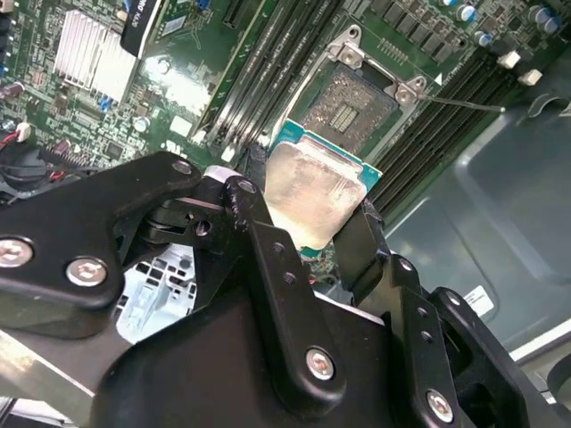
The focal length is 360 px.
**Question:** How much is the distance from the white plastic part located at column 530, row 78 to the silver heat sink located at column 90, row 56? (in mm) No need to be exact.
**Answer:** 273 mm

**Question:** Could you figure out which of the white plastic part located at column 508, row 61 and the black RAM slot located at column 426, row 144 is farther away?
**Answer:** the black RAM slot

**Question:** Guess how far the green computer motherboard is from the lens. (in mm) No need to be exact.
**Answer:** 236 mm

